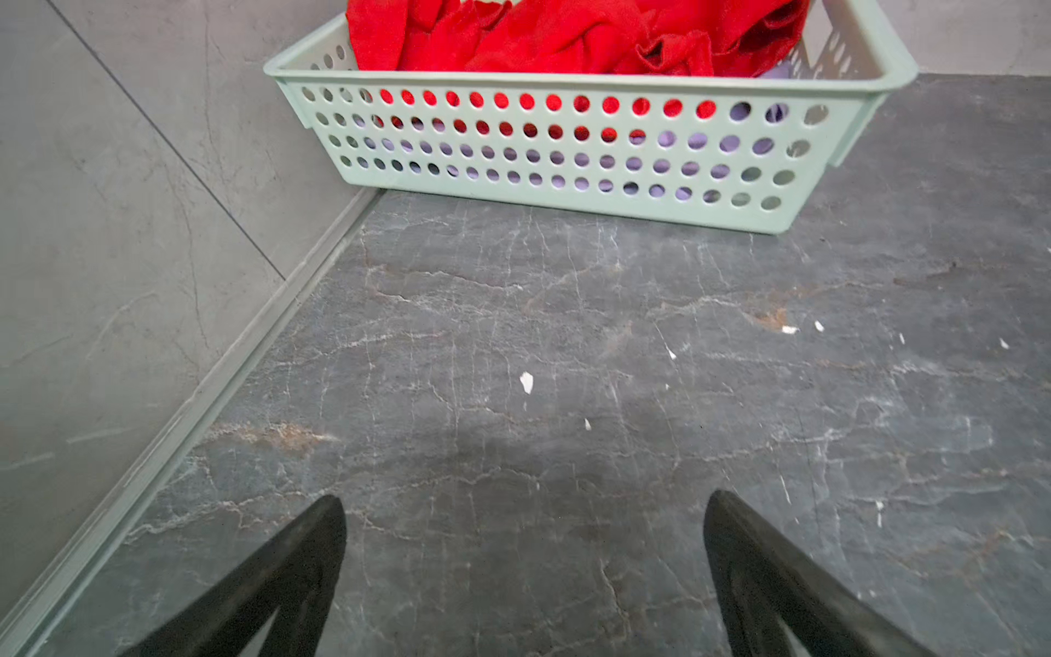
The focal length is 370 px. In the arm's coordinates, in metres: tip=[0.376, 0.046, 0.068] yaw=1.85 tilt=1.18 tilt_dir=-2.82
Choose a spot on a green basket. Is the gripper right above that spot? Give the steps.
Green basket: at (568, 80)
Spot straight below the gripper: (537, 565)
Offset right in the picture ≈ 0.027 m
Offset up in the picture ≈ 0.179 m
Picture right, in the arm's axes = (cos(yaw), sin(yaw)) = (cos(1.85), sin(1.85)) = (-0.276, 0.961)
Picture up, in the arm's axes = (-sin(yaw), cos(yaw)) = (-0.961, -0.276)
Move = offset right × picture right + offset up × picture up = 0.027 × (-0.276, 0.961) + 0.179 × (-0.961, -0.276) = (-0.179, -0.023) m
Goal = tip + move = (0.376, 0.046) + (-0.179, -0.023) = (0.197, 0.023) m
Distance to move = √((-0.179)² + (-0.023)²) = 0.180 m
Lined up (within 0.02 m)? 0.180 ≥ 0.02, so no
